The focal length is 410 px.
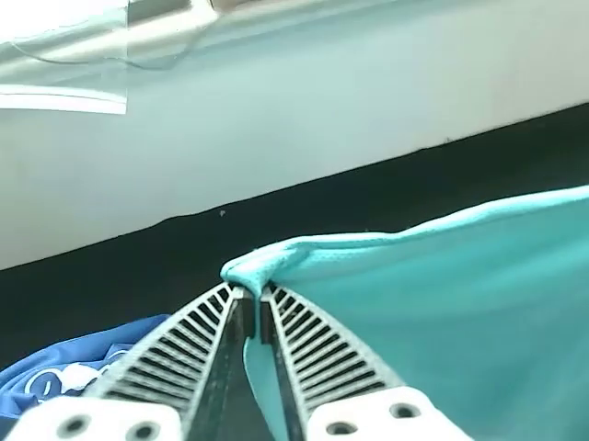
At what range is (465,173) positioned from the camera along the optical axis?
707 millimetres

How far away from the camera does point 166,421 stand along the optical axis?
0.071 meters

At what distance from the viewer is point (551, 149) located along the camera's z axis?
69.7 centimetres

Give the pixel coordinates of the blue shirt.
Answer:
[64, 380]

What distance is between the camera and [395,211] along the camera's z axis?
69.3cm

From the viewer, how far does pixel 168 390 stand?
8.5cm

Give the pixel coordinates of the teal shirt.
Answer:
(433, 304)

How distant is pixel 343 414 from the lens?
7.3 centimetres

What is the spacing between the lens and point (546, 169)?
672mm
